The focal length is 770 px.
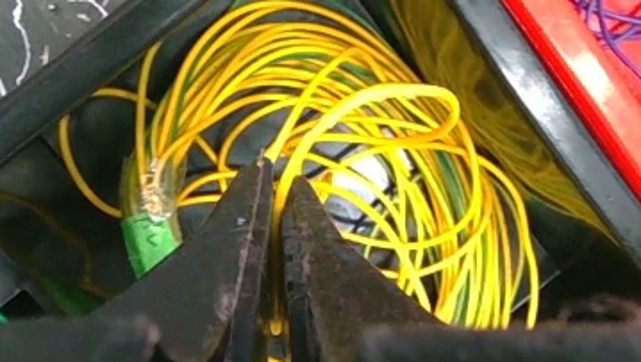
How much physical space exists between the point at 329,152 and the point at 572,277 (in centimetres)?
8.7

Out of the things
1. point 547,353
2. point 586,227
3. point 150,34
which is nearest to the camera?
point 547,353

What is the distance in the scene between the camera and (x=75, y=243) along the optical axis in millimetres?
199

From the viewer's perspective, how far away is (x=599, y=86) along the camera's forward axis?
16.4 cm

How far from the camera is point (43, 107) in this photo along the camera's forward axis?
0.481 ft

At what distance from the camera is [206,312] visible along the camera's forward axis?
0.080m

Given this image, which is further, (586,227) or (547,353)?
(586,227)

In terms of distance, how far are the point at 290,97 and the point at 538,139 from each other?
78 mm

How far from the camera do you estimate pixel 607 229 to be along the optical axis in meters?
0.177

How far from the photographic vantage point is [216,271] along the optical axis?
93 mm

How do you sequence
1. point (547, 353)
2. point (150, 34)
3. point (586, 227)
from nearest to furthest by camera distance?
point (547, 353)
point (150, 34)
point (586, 227)

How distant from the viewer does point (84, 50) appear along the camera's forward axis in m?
0.145

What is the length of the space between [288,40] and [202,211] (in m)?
0.057

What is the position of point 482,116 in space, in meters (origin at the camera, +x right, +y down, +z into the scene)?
(0.041, -0.017, 0.200)

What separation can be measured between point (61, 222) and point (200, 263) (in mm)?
115

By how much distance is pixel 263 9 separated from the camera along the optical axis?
0.214 meters

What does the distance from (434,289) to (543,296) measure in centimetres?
4.1

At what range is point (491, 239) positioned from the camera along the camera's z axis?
0.241 m

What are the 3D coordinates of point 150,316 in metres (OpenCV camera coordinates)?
(-0.017, 0.013, 0.078)

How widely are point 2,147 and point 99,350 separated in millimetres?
124

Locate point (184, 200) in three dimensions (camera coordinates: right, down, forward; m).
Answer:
(-0.039, 0.005, 0.221)

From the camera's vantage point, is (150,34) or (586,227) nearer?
(150,34)
